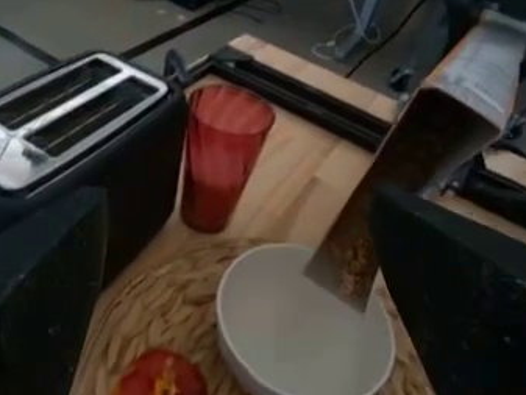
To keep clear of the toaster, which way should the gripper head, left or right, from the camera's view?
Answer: Right
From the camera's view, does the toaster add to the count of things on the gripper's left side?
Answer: Yes
